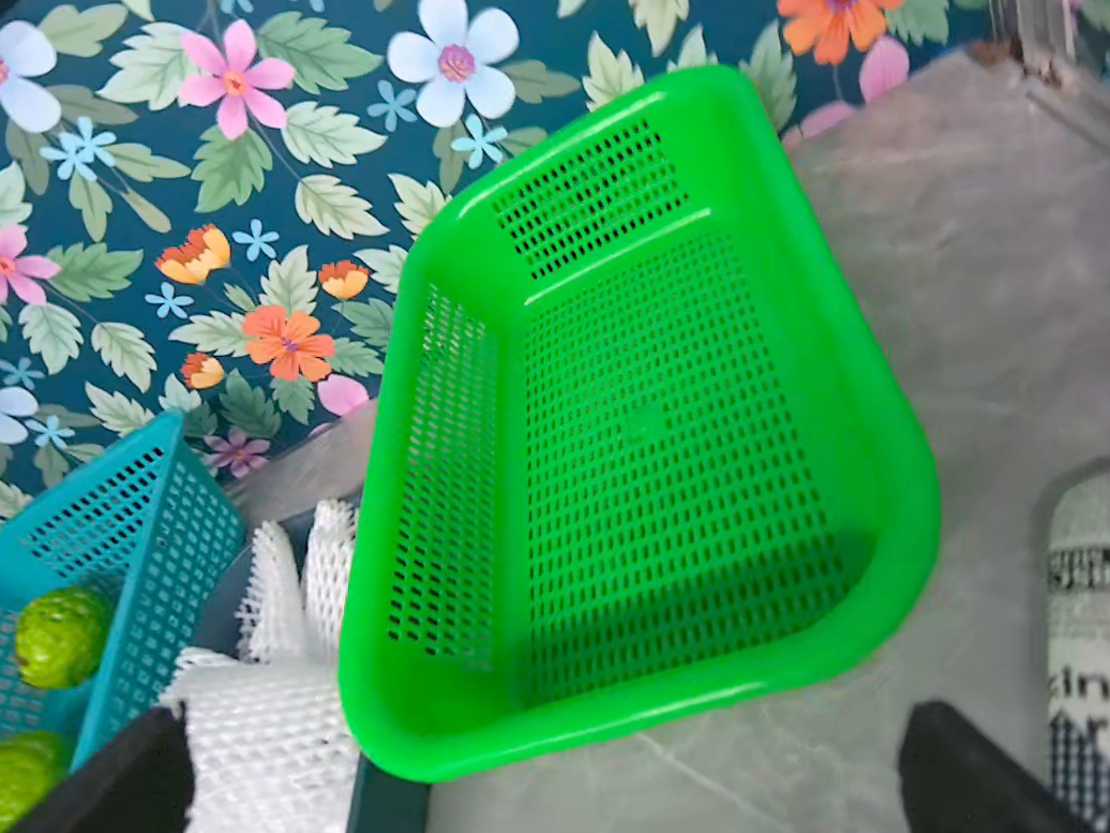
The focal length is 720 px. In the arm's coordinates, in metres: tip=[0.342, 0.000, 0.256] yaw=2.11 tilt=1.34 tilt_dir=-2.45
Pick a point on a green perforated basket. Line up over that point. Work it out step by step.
Green perforated basket: pixel (647, 520)
Spot straight below the gripper: below the picture
Error right in the picture ≈ -0.076 m
Error up in the picture ≈ 0.195 m
Picture right, in the arm's axes = (cos(yaw), sin(yaw)) = (cos(2.11), sin(2.11)) = (-0.513, 0.858)
Picture up, in the arm's axes = (-sin(yaw), cos(yaw)) = (-0.858, -0.513)
Move = error right × picture right + error up × picture up = -0.076 × (-0.513, 0.858) + 0.195 × (-0.858, -0.513) = (-0.128, -0.165) m
Goal = tip + move = (0.342, 0.000) + (-0.128, -0.165) = (0.214, -0.165) m
Distance to move = √((-0.128)² + (-0.165)²) = 0.209 m
Lined up before moving (within 0.02 m)? 0.209 ≥ 0.02, so no
